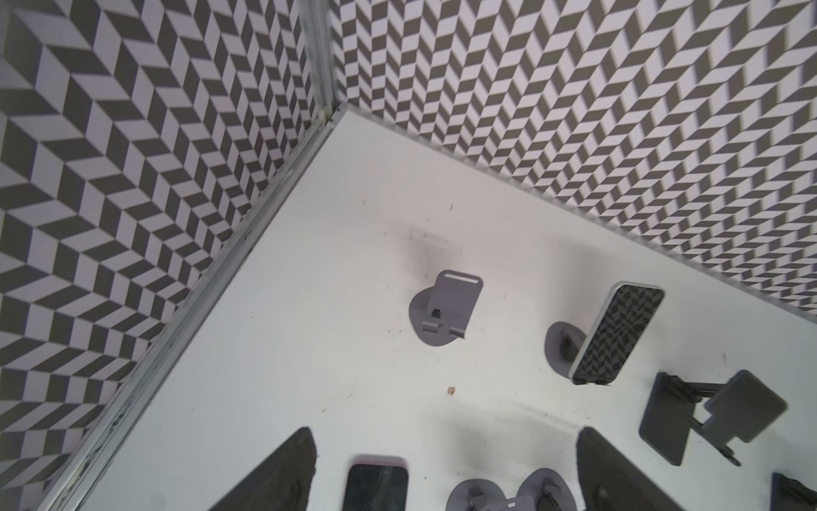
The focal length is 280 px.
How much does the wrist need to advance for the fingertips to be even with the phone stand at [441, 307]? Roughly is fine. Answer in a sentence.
Looking down the gripper's axis, the fingertips are behind the phone stand at [441, 307] by 265 mm.
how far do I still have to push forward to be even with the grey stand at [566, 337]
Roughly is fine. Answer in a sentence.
Along the gripper's pointing direction, the grey stand at [566, 337] lies ahead of the fingertips by 304 mm.
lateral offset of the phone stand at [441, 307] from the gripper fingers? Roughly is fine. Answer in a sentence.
Laterally, the phone stand at [441, 307] lies away from the gripper tips by 11 mm right.
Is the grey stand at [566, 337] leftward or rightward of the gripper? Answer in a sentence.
Relative to the gripper, the grey stand at [566, 337] is on the right.
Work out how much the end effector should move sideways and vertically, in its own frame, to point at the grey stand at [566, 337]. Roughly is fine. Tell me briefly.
It's 211 mm right and 204 mm down.
